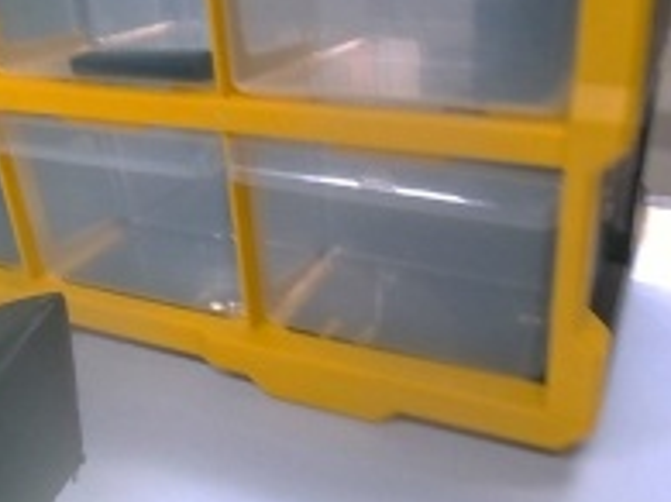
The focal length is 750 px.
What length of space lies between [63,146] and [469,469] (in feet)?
0.65

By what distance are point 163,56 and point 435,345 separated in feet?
0.47

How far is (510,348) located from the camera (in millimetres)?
259

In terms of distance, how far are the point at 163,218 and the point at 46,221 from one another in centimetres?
6.8

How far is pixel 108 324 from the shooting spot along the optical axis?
0.34 metres

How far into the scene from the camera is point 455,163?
233 millimetres

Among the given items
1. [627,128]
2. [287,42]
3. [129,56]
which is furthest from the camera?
[129,56]

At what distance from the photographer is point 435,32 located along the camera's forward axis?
8.85 inches

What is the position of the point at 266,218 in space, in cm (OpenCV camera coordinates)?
(-2.5, -1.2, 28.1)

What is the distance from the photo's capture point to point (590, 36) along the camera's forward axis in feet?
0.65

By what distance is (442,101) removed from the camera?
23.1 cm

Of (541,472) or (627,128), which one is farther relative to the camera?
(541,472)

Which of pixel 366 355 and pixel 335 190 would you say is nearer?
pixel 335 190

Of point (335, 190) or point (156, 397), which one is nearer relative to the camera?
point (335, 190)

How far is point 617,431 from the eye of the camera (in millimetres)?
269

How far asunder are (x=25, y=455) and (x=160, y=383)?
0.782 feet

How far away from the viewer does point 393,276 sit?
0.27m

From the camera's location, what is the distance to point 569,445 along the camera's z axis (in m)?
0.26

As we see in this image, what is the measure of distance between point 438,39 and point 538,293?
0.09 metres

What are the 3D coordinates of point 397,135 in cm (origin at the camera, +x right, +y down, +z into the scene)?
(2.0, -3.6, 23.4)

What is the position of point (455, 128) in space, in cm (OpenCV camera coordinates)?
(3.6, -3.7, 22.5)

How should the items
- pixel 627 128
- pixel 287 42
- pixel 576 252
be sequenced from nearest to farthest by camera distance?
pixel 627 128 → pixel 576 252 → pixel 287 42

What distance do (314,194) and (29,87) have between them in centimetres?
12.4
